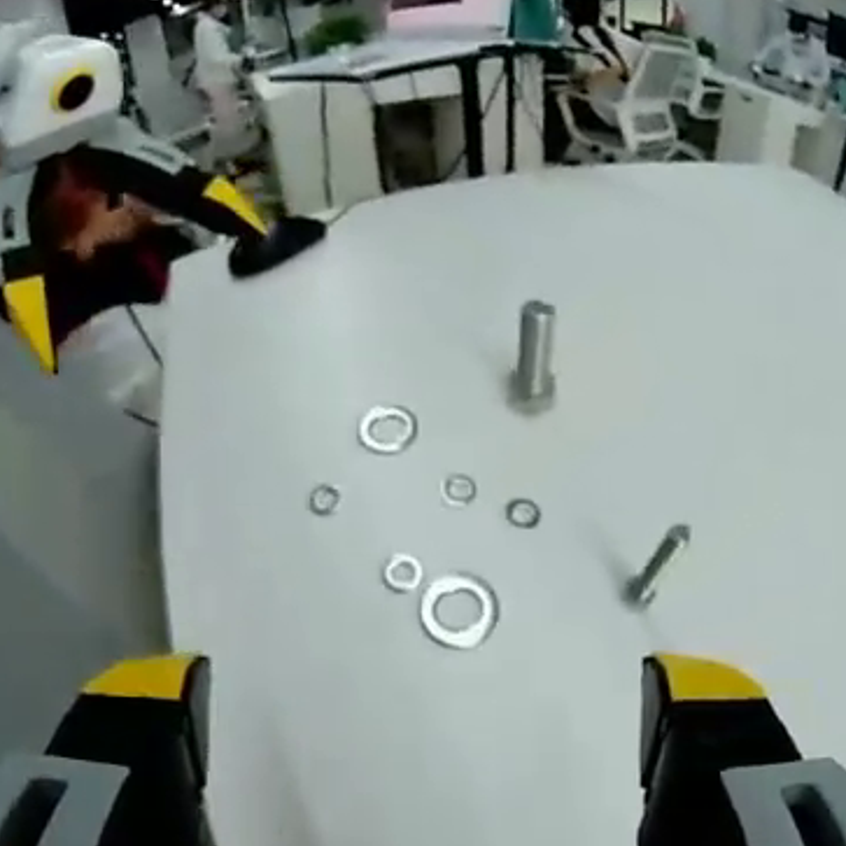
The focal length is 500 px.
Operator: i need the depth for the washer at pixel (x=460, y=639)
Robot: 20.5 centimetres
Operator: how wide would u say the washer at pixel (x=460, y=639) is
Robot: 3.5 centimetres
